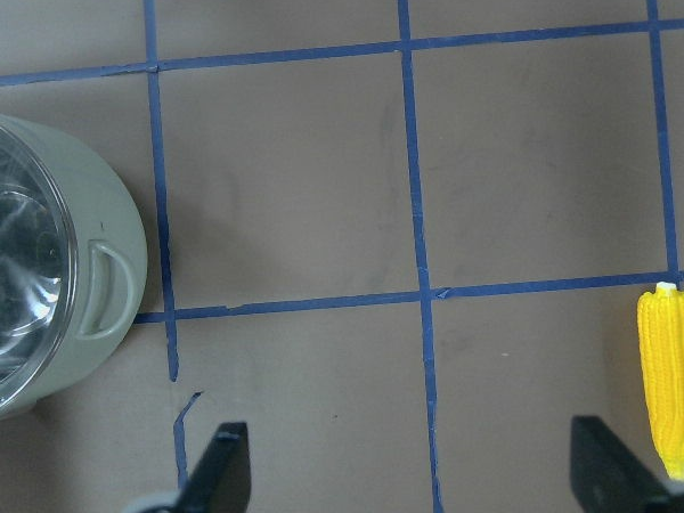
Fingertips to the yellow corn at (x=672, y=382), what's the distance? No need to be exact. Don't use digits.
sixteen inches

